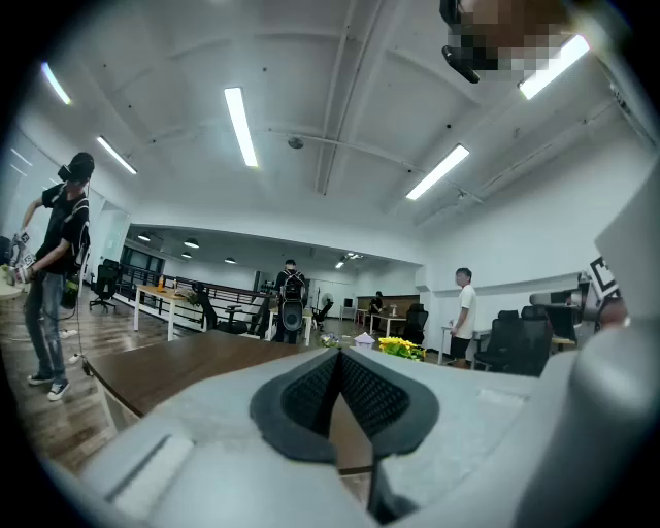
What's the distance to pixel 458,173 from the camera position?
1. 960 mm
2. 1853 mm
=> 2
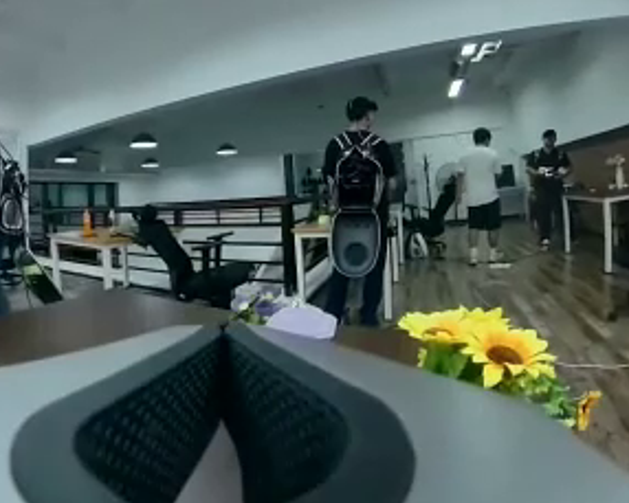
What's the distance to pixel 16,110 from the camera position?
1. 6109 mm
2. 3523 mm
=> 2
